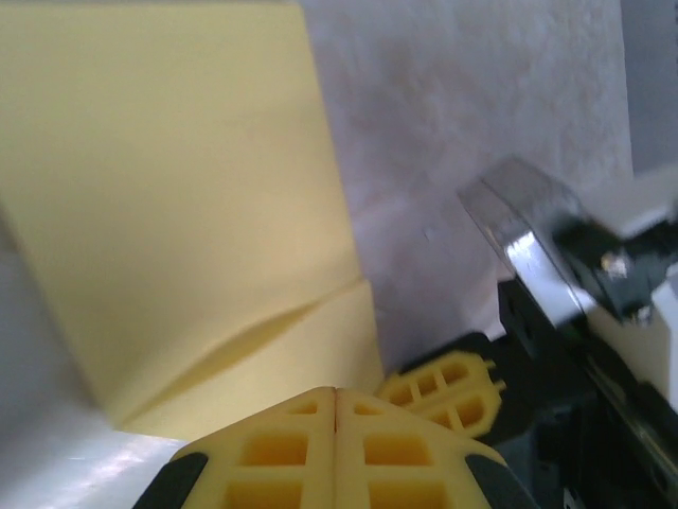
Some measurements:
1. Depth to the spot at pixel (324,169), please. I need it in cm.
15.7 centimeters
2. I want to know how far the spot at pixel (471,364) is from the spot at pixel (34,453). I need it in cm.
13.6 centimeters
3. What's the length of the vector from the spot at pixel (265,237) to the spot at pixel (460,420)? I need it in cm.
9.1 centimeters
4. depth from camera for the spot at pixel (265,237)
I need it in cm.
13.9 centimeters
5. Could you figure out which of the spot at pixel (471,364) and the spot at pixel (34,453) is farther away?
The spot at pixel (471,364)
6. Not the pixel distance, the real one: how far is the spot at pixel (324,169) from the spot at pixel (40,30)? I need it in cm.
9.2 centimeters
